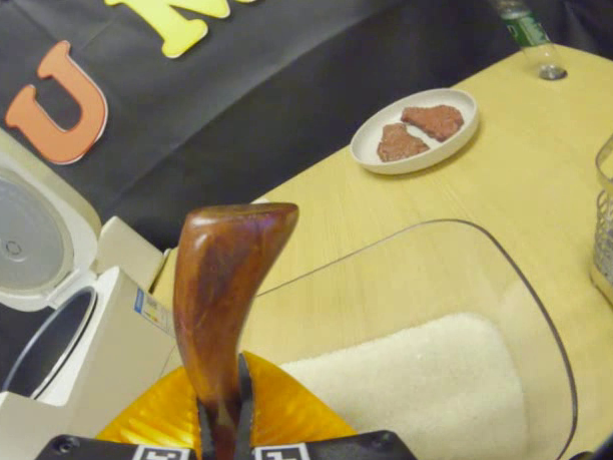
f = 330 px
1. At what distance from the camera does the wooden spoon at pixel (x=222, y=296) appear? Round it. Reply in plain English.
The camera is separated from the wooden spoon at pixel (x=222, y=296) by 8 cm.
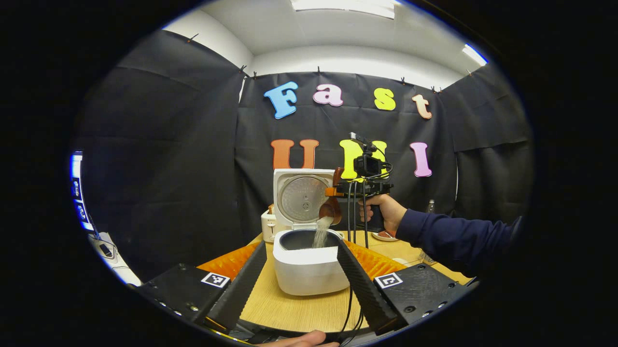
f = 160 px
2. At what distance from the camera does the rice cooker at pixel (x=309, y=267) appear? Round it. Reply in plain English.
The camera is separated from the rice cooker at pixel (x=309, y=267) by 27 cm.
